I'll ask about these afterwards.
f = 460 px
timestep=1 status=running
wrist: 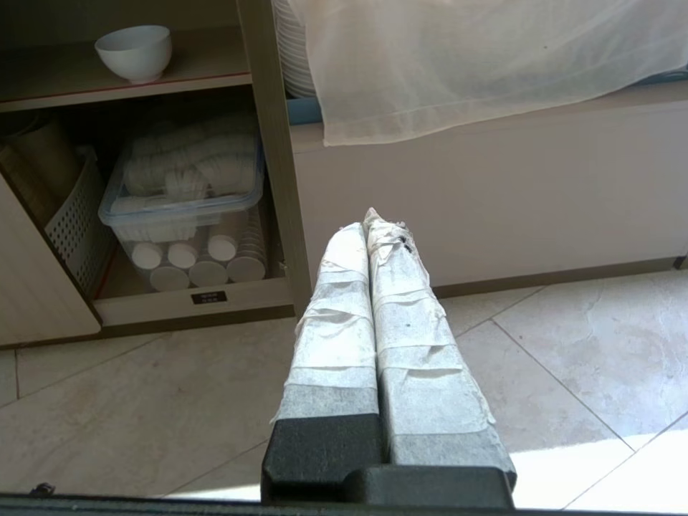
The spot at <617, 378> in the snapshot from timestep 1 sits 88 cm from the camera.
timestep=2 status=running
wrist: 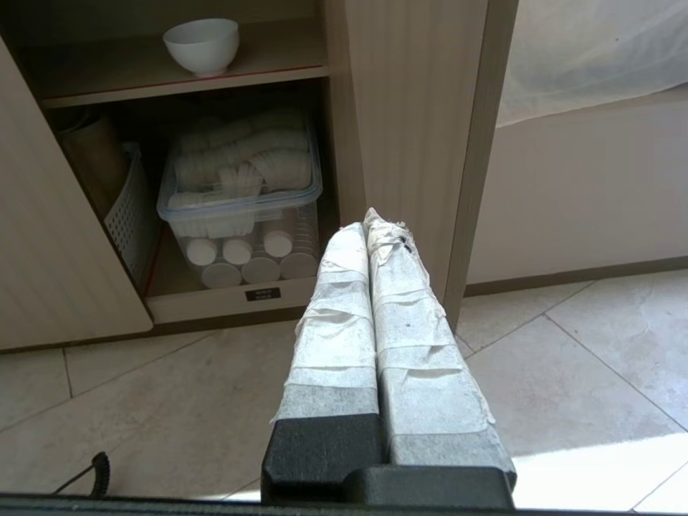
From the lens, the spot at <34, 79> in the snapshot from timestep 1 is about 78 cm away.
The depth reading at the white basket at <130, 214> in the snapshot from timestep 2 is 95 cm.
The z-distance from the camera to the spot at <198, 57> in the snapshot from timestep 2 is 70 cm.
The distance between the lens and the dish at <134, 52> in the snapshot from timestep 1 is 68 cm.
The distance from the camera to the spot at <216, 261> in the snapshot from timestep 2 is 92 cm.
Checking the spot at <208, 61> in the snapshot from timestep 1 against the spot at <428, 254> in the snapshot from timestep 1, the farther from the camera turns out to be the spot at <428, 254> in the snapshot from timestep 1.
